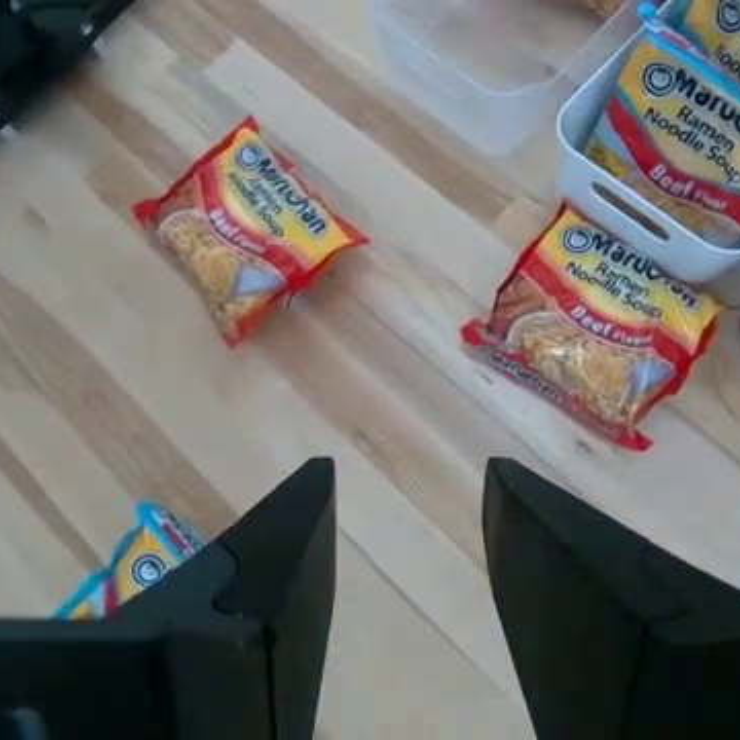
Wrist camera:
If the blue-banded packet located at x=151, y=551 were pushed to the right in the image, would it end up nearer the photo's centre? yes
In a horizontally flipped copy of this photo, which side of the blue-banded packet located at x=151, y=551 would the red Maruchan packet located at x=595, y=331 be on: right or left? left
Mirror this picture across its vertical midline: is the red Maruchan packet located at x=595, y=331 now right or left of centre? left
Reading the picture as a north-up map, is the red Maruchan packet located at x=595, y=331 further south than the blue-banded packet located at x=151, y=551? no
